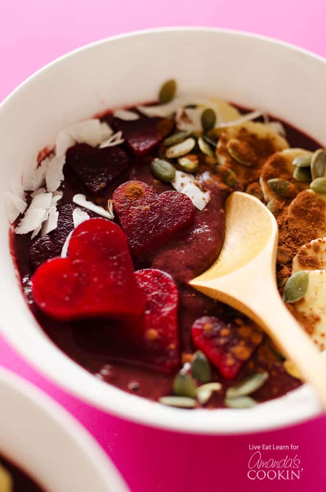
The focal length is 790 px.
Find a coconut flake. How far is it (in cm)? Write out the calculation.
Position in the image: (82, 134)
Opposite edges: (55, 143), (110, 126)
Size in the image = sqrt((110 - 55)^2 + (143 - 126)^2) = 58 px
Actual size: about 2.5 cm
Distance from the camera = focal length * actual size / size in the image = 790 * 2.5 / 58 = 34.1 cm
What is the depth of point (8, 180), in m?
0.313
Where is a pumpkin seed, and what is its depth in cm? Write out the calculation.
Position in the image: (248, 385)
Opposite edges: (226, 396), (269, 374)
Size in the image = sqrt((269 - 226)^2 + (396 - 374)^2) = 48 px
Actual size: about 1.7 cm
Distance from the camera = focal length * actual size / size in the image = 790 * 1.7 / 48 = 28.0 cm
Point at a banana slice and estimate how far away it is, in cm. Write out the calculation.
Position in the image: (248, 149)
Opposite edges: (219, 163), (278, 134)
Size in the image = sqrt((278 - 219)^2 + (163 - 134)^2) = 66 px
Actual size: about 2.9 cm
Distance from the camera = focal length * actual size / size in the image = 790 * 2.9 / 66 = 34.7 cm
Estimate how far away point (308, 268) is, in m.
0.308
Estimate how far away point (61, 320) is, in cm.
28.8
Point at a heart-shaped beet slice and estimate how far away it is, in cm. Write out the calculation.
Position in the image: (90, 276)
Opposite edges: (39, 307), (128, 254)
Size in the image = sqrt((128 - 39)^2 + (307 - 254)^2) = 104 px
Actual size: about 3.8 cm
Distance from the camera = focal length * actual size / size in the image = 790 * 3.8 / 104 = 28.9 cm
